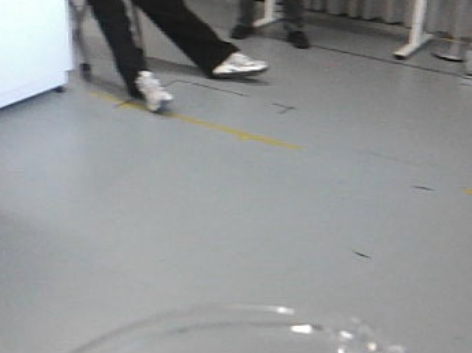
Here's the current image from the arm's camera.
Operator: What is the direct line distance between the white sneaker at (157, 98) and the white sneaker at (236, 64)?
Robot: 0.662 m.
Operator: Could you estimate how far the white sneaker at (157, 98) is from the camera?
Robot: 3.043 m.
